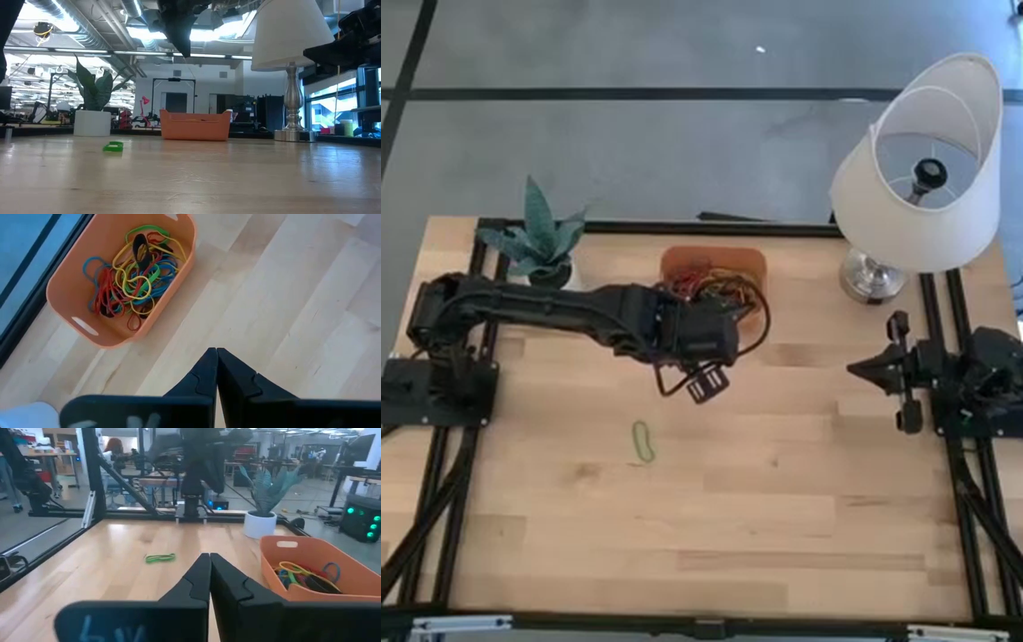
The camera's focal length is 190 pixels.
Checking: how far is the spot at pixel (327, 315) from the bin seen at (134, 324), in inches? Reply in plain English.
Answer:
The distance from the spot at pixel (327, 315) to the bin seen at (134, 324) is 11.3 in.
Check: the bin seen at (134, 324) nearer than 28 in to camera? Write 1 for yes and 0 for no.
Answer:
1
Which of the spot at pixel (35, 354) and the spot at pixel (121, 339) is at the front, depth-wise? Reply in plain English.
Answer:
Checking the spot at pixel (35, 354) against the spot at pixel (121, 339), the one with less depth is the spot at pixel (121, 339).
